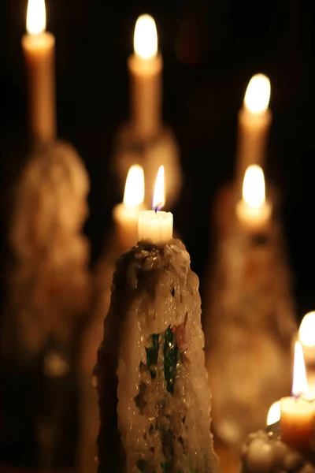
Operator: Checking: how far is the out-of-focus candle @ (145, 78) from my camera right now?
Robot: 97.4 cm
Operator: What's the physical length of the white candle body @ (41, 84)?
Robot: 8.7 cm
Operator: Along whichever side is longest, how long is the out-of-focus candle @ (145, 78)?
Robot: 10.3 cm
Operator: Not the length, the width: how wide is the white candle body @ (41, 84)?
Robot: 2.2 cm
